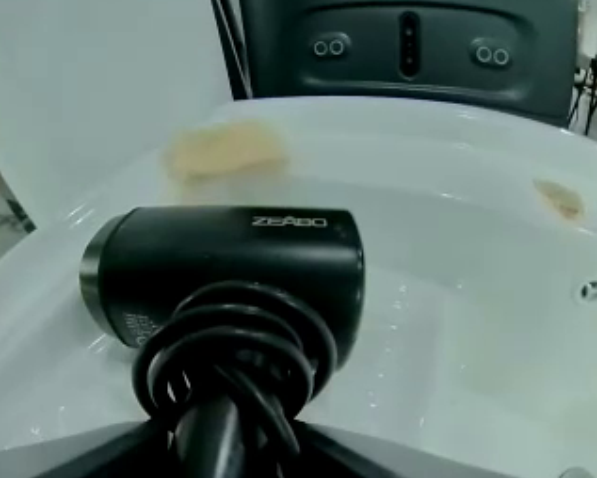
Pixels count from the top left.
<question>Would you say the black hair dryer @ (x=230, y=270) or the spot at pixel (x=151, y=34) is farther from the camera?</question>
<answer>The spot at pixel (x=151, y=34).</answer>
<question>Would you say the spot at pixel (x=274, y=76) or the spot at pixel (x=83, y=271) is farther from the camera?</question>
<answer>The spot at pixel (x=274, y=76).</answer>
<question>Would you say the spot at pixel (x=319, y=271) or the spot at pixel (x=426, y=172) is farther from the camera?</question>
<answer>The spot at pixel (x=426, y=172).</answer>
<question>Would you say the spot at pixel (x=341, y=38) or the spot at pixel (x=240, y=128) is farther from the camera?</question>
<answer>The spot at pixel (x=341, y=38).</answer>
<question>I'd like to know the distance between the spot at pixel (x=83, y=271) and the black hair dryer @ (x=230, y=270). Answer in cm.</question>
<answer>Roughly 6.4 centimetres.</answer>
